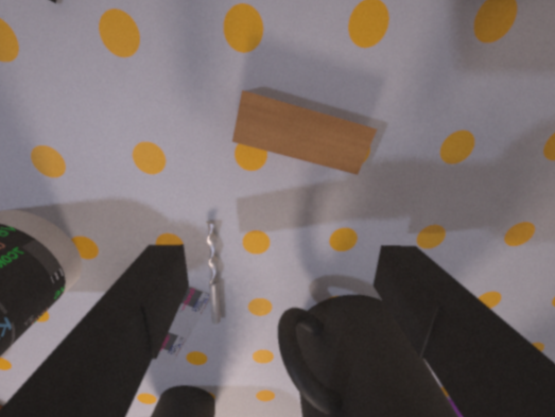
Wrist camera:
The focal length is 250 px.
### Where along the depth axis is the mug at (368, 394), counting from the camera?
about 11.6 cm

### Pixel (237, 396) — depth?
about 21.7 cm

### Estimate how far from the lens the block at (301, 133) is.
about 11.7 cm

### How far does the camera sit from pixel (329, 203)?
about 14.5 cm

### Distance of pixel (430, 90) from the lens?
about 12.5 cm

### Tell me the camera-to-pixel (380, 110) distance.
about 12.7 cm

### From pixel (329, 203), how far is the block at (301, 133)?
about 4.6 cm

